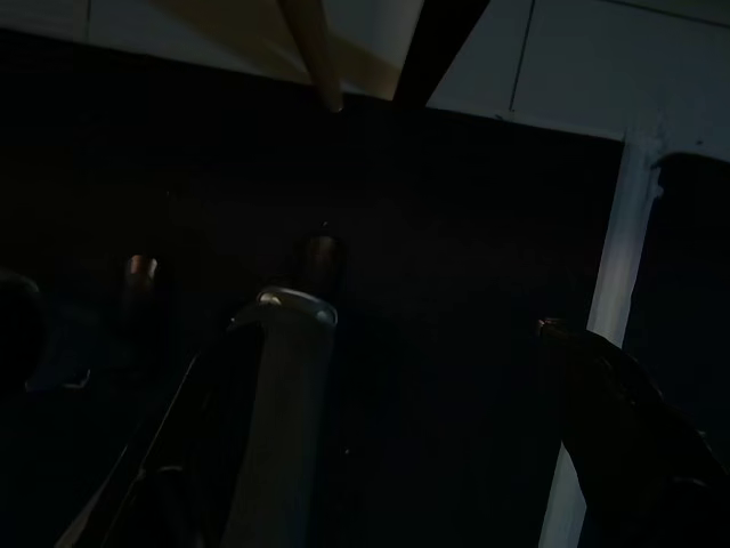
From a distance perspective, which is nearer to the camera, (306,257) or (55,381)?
(55,381)

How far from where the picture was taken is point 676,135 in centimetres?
66.0

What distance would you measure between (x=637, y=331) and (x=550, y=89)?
0.38 metres

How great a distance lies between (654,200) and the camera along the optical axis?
668 mm

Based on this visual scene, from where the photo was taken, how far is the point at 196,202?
0.64 metres

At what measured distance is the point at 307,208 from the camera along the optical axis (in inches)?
25.45

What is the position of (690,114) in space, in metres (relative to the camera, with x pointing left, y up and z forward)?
(-0.468, 0.220, 0.658)

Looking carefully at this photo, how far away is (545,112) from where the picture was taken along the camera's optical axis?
65.0 cm

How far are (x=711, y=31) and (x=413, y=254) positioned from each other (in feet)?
1.72

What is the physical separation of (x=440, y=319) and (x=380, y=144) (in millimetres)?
262

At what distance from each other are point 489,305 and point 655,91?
383mm

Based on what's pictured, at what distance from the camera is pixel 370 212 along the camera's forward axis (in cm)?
65.0

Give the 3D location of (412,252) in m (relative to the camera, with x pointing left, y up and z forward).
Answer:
(-0.069, 0.022, 0.658)

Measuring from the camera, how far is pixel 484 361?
2.234 feet

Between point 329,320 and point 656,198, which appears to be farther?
point 656,198

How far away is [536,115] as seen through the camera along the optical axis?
2.133 feet

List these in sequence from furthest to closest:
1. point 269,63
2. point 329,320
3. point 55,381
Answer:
1. point 269,63
2. point 55,381
3. point 329,320

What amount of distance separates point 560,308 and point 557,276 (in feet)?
0.16

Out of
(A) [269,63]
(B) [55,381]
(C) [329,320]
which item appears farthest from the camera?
(A) [269,63]

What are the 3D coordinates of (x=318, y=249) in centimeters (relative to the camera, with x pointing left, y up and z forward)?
(6.3, 2.7, 64.4)

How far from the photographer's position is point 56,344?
0.40 m

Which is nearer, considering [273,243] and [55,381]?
[55,381]

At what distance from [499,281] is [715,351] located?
353 millimetres
